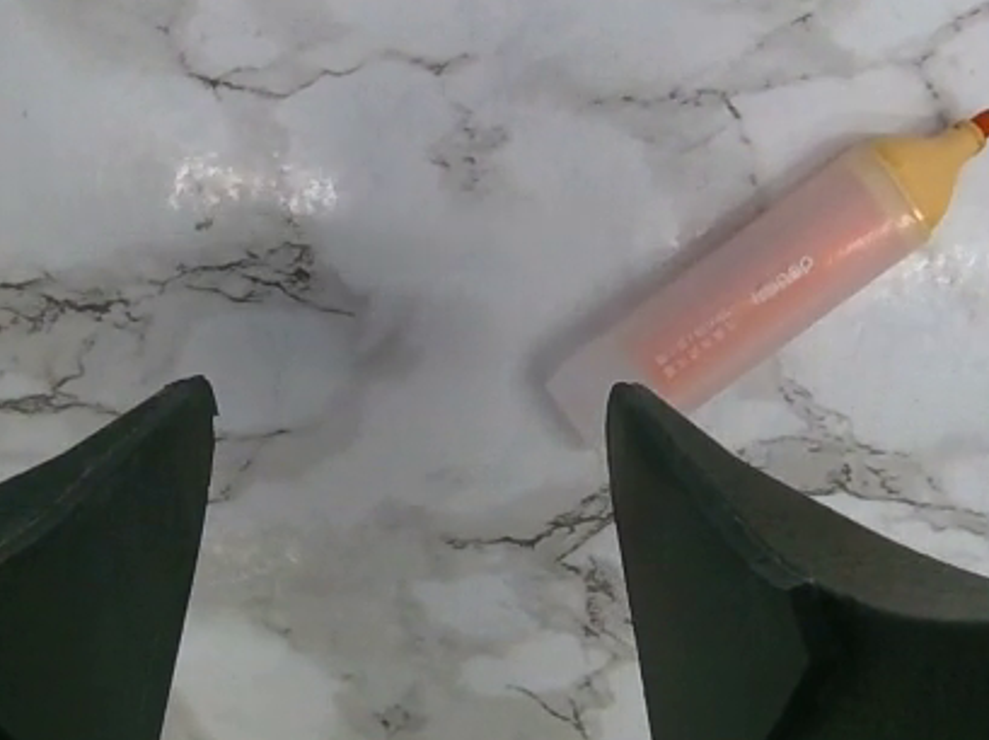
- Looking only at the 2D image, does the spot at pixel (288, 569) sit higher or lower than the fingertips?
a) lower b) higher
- a
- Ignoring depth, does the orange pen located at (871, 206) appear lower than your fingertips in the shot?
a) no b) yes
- a
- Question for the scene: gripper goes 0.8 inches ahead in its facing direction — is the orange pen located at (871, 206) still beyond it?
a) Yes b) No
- a
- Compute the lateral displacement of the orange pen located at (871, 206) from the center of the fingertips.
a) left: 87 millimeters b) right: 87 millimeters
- b
